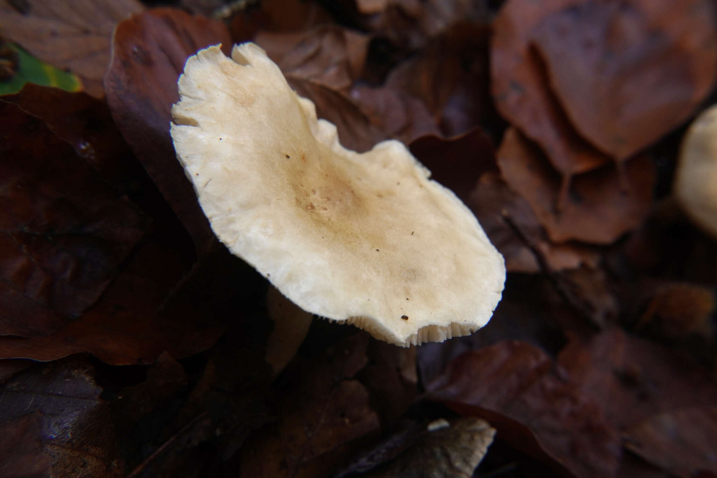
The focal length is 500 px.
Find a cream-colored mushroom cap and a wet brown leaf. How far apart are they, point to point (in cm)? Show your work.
Cream-colored mushroom cap: at (329, 206), depth ≈ 10.6 cm
Wet brown leaf: at (156, 95), depth ≈ 11.2 cm
Gap in the image plane ≈ 4.6 cm
Depth gap = 11.2 − 10.6 = 0.6 cm
Distance = √(gap in the image plane² + depth gap²) = √(4.6² + 0.6²) = 4.6 cm
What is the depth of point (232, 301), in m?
0.12
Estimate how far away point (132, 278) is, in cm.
11.1
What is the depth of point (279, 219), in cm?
9.1
